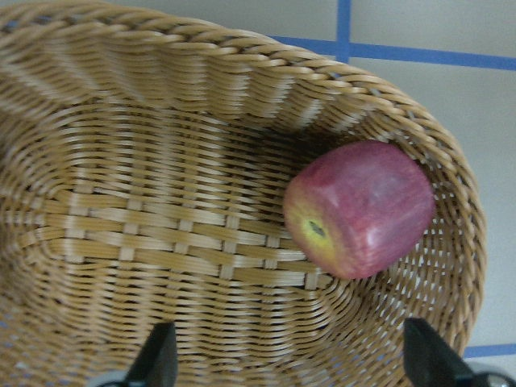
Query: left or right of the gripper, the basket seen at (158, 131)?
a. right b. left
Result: b
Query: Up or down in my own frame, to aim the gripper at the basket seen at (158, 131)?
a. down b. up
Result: b
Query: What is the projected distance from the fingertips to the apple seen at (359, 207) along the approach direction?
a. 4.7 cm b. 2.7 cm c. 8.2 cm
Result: a
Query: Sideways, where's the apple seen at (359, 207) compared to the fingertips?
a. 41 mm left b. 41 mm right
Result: b
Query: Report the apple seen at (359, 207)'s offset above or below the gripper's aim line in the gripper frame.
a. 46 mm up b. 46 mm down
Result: a
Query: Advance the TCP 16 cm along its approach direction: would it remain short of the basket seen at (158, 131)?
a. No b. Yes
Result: a
